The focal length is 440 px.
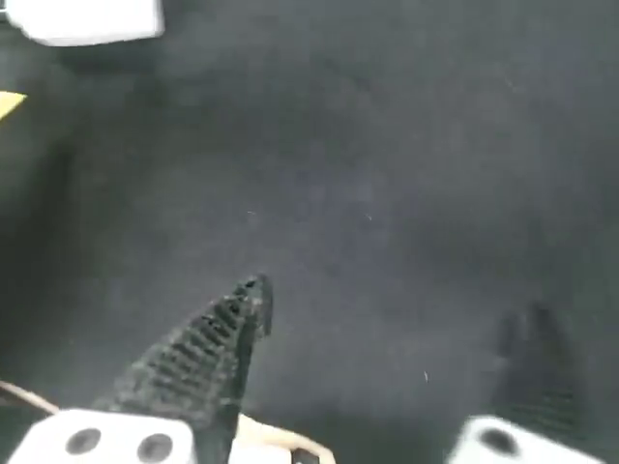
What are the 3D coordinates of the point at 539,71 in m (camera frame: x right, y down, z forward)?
(0.107, -0.070, 0.201)

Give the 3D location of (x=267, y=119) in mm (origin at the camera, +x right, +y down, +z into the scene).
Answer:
(-17, -49, 203)

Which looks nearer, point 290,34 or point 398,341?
point 290,34

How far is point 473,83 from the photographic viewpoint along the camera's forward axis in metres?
0.20

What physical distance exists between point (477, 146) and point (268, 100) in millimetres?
100

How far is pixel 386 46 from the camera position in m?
0.20

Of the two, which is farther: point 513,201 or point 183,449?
point 513,201

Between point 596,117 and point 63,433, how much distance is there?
23.7 cm

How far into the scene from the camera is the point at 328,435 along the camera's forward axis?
242 millimetres

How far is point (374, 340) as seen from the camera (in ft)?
0.75

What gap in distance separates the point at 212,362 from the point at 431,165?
0.15 m

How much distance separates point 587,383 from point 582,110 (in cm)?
14.5

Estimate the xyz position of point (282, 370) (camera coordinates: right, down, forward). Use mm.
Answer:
(-11, 77, 232)

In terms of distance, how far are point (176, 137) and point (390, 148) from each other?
3.93 inches

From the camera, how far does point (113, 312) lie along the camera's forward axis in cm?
22.3

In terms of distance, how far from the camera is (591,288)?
0.23 m

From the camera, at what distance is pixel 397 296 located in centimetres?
22.5

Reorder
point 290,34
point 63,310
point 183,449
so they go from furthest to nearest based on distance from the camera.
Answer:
point 63,310
point 290,34
point 183,449

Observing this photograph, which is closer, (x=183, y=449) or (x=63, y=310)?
(x=183, y=449)

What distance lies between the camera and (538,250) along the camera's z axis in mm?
220

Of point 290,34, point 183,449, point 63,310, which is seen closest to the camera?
point 183,449

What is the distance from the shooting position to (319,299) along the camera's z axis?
0.22 meters

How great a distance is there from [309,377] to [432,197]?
0.371ft
